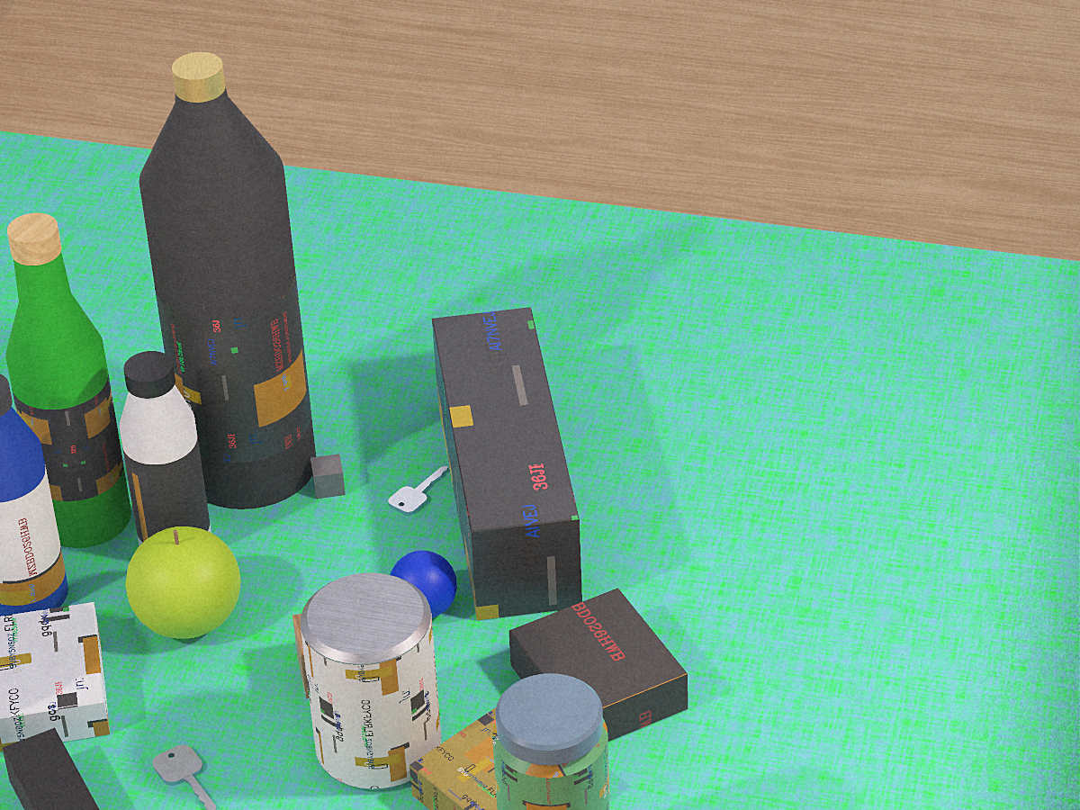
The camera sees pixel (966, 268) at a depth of 2.0 m.
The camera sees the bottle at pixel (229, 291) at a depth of 1.8 m.
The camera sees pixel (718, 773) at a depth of 1.7 m.
